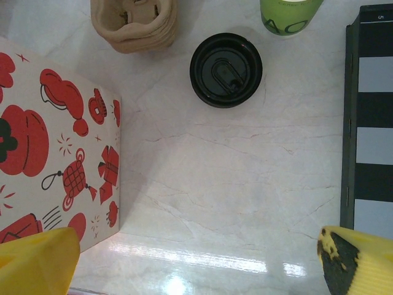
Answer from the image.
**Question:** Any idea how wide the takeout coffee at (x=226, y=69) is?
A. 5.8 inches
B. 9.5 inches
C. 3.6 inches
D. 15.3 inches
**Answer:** C

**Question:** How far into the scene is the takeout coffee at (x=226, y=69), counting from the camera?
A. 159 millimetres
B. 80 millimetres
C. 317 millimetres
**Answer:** C

